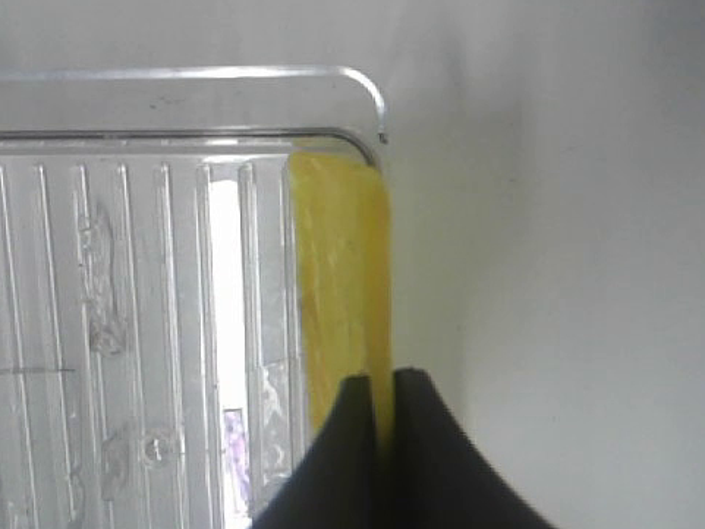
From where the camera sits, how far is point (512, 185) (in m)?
0.18

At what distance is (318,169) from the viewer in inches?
7.22

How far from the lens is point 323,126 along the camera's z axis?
0.18 meters

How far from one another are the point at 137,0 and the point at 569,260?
4.95 inches

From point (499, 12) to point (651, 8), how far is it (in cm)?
3.5

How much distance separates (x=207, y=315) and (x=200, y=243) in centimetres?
2.0

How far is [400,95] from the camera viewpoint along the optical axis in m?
0.18

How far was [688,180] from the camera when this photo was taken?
0.577 ft

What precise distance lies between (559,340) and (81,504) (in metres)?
0.14

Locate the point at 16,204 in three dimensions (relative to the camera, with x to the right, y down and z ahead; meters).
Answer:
(-0.089, -0.016, 0.199)

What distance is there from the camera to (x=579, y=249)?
0.18 m

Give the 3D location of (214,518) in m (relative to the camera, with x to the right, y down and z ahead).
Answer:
(-0.038, 0.071, 0.210)

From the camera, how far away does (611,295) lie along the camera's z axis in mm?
184

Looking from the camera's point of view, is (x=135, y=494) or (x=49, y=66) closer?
(x=49, y=66)

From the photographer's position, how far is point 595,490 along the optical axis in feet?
0.64

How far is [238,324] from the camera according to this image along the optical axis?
0.20 meters

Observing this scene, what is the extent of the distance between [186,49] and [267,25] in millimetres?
21

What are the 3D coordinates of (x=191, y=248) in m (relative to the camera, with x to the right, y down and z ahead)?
(-0.043, -0.004, 0.195)

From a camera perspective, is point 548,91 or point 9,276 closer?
point 548,91

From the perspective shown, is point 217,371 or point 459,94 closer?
point 459,94

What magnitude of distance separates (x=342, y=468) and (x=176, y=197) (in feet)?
0.40
